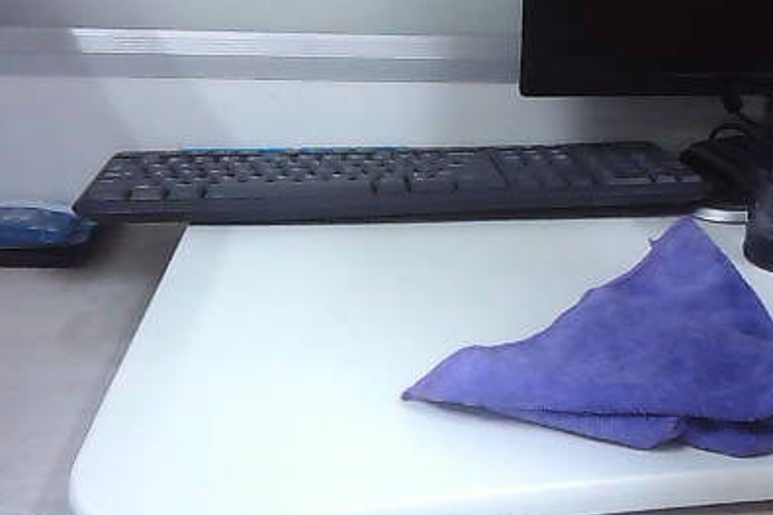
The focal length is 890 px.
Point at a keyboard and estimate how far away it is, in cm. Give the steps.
Location: (204, 187)
Edge pixels: (86, 188), (701, 179)
Apparent span = √((701 - 86)² + (188 - 179)²) = 615 px
Real span ≈ 43.0 cm
Depth = focal length · real span / apparent span = 890 · 43.0 / 615 = 62.2 cm
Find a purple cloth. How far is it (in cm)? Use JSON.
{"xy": [668, 353], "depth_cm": 38.2}
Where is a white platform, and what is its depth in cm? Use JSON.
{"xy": [255, 439], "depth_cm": 36.7}
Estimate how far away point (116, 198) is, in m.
0.590
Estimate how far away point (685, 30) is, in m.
0.622
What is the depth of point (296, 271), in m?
0.530
